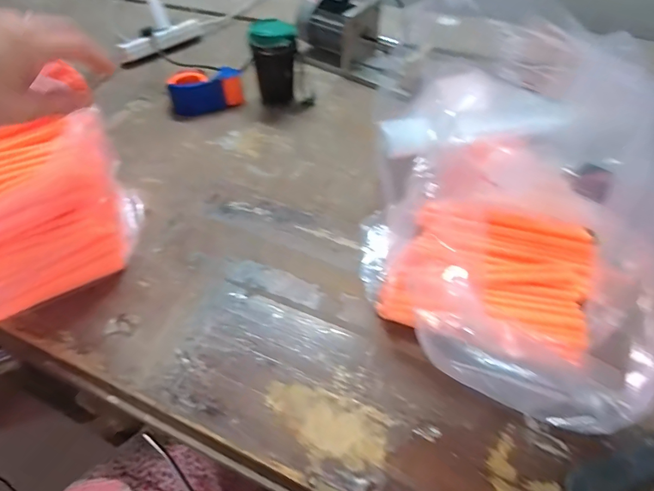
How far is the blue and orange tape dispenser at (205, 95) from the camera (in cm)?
76.7
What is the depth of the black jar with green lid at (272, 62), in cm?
72.7
